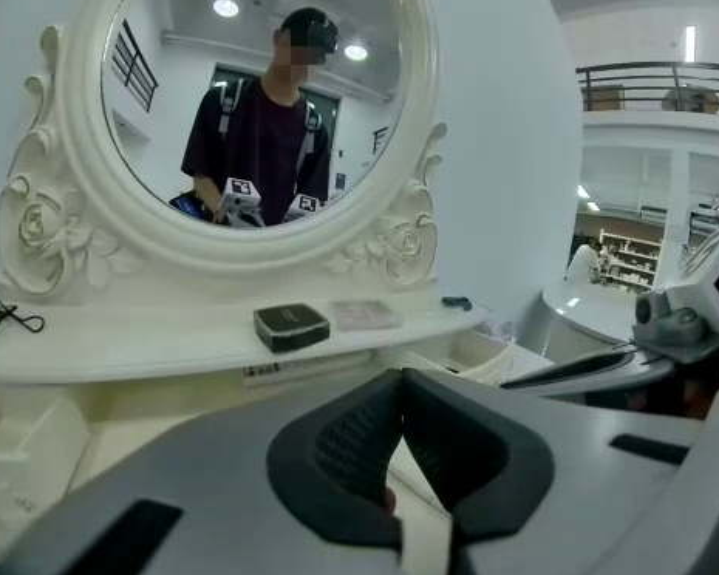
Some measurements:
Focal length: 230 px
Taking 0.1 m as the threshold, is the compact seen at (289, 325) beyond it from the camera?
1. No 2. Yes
2

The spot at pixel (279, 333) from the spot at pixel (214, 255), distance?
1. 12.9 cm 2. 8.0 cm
1

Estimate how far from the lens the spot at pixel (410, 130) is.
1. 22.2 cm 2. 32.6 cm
2

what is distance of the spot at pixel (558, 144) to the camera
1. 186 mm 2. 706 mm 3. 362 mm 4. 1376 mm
2

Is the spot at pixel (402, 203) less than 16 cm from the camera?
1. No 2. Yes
1

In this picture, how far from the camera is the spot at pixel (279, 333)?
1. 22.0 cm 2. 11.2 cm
1

